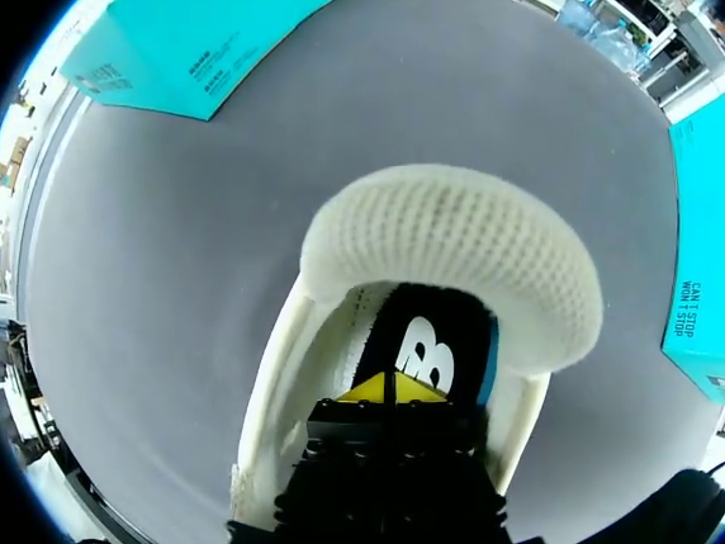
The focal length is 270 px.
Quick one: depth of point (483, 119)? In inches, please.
roughly 5.5 in
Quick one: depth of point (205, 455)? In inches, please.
roughly 5.5 in
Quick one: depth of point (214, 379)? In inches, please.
roughly 5.6 in
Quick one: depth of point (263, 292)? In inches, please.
roughly 5.6 in
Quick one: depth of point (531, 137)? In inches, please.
roughly 5.4 in
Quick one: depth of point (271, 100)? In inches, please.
roughly 6.1 in
